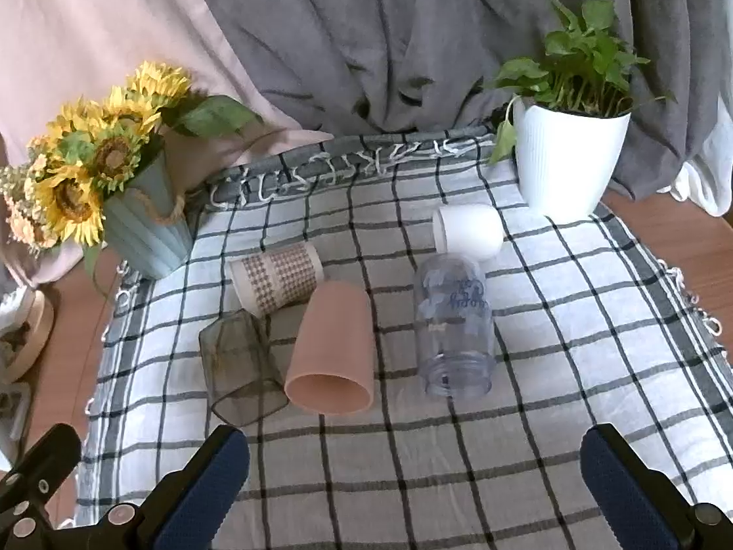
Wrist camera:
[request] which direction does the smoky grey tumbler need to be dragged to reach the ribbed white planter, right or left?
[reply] right
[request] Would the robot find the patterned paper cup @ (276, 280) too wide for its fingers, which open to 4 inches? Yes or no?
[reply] No
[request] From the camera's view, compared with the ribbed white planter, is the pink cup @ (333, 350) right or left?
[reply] left
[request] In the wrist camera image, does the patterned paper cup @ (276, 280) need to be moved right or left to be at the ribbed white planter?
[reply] right
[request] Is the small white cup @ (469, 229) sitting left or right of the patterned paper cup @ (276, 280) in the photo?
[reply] right
